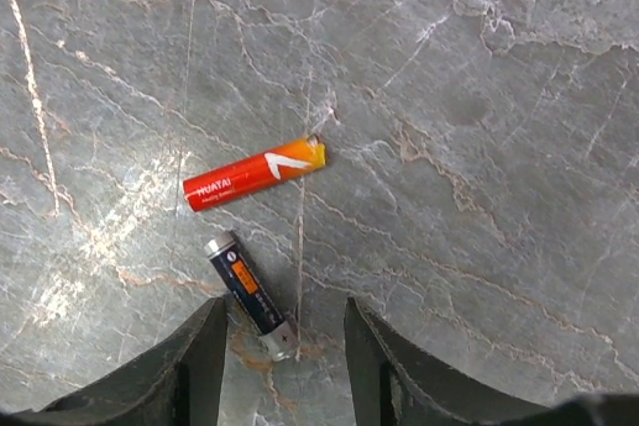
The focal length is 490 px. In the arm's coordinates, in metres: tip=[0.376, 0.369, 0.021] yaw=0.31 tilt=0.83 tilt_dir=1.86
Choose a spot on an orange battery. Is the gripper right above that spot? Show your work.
Orange battery: at (281, 163)
Going straight down, the gripper lands at: (283, 309)
Offset right in the picture ≈ -0.001 m
Offset up in the picture ≈ 0.043 m
Picture right, in the arm's axes = (cos(yaw), sin(yaw)) = (cos(0.31), sin(0.31)) = (0.952, 0.305)
Picture up, in the arm's axes = (-sin(yaw), cos(yaw)) = (-0.305, 0.952)
Move = offset right × picture right + offset up × picture up = -0.001 × (0.952, 0.305) + 0.043 × (-0.305, 0.952) = (-0.014, 0.041) m
Target = tip + move = (0.376, 0.369) + (-0.014, 0.041) = (0.362, 0.410) m
Length of the move = √((-0.014)² + 0.041²) = 0.043 m
Lined up (within 0.02 m)? 0.043 ≥ 0.02, so no
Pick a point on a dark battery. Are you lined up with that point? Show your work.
Dark battery: at (225, 252)
Going straight down, the gripper lands at: (283, 309)
Offset right in the picture ≈ -0.017 m
Offset up in the picture ≈ 0.018 m
Picture right, in the arm's axes = (cos(yaw), sin(yaw)) = (cos(0.31), sin(0.31)) = (0.952, 0.305)
Picture up, in the arm's axes = (-sin(yaw), cos(yaw)) = (-0.305, 0.952)
Move = offset right × picture right + offset up × picture up = -0.017 × (0.952, 0.305) + 0.018 × (-0.305, 0.952) = (-0.022, 0.012) m
Target = tip + move = (0.376, 0.369) + (-0.022, 0.012) = (0.354, 0.381) m
Length of the move = √((-0.022)² + 0.012²) = 0.025 m
Lined up (within 0.02 m)? 0.025 ≥ 0.02, so no
